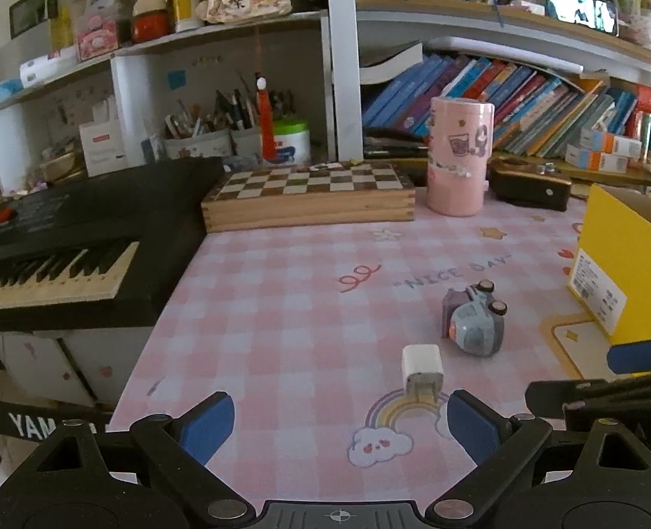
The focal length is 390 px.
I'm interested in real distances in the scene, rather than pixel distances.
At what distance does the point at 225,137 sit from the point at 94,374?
0.782 meters

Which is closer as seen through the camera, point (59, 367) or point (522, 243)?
point (522, 243)

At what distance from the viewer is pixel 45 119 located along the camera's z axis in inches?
31.75

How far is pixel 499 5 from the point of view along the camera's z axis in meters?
0.537

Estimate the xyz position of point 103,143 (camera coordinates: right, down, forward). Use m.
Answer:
(-0.462, -0.261, 0.683)

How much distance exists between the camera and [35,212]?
0.578 metres

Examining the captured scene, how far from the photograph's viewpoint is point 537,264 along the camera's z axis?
40.2 centimetres

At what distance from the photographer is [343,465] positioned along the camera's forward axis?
0.213m

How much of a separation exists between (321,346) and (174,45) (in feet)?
2.315

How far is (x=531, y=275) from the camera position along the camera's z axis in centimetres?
38.3

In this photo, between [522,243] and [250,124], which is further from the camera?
[250,124]

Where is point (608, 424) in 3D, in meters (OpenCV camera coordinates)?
(0.072, 0.039, 0.072)

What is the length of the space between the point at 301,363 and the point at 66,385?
41.93 inches

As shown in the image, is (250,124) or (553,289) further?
(250,124)

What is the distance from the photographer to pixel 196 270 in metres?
0.435

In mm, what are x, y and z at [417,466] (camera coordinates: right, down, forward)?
(56, 122, 208)

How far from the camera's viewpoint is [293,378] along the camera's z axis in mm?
281

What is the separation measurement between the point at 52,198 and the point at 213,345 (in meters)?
0.563

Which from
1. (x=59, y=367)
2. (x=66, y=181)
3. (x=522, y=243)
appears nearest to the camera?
(x=522, y=243)

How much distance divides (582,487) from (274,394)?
0.785 feet

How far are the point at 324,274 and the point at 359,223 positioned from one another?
0.130 m

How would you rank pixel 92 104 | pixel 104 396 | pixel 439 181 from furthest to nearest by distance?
1. pixel 104 396
2. pixel 92 104
3. pixel 439 181

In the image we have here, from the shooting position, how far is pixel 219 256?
18.17 inches
